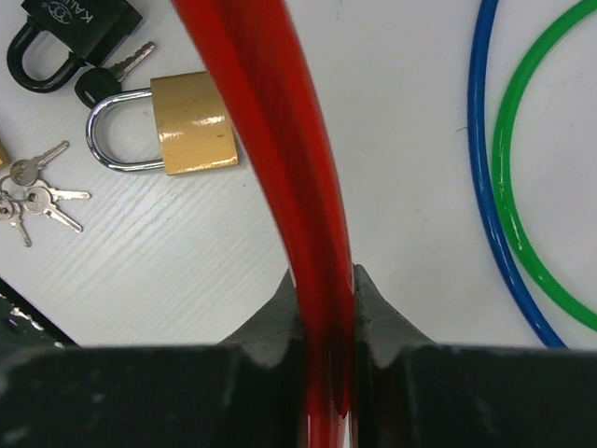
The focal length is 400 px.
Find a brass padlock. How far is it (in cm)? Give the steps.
Position in the image: (198, 144)
Opposite edges: (151, 81), (166, 173)
Apparent size = √((166 - 151)² + (173 - 81)²) = 93 px
Real size ≈ 6.2 cm
Depth = focal length · real size / apparent size = 400 · 6.2 / 93 = 26.7 cm
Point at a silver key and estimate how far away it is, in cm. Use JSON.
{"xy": [38, 204], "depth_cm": 27.7}
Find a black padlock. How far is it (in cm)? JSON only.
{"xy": [90, 23], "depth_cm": 25.5}
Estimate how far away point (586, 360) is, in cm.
3.4
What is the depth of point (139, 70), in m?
0.282
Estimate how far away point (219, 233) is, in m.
0.288
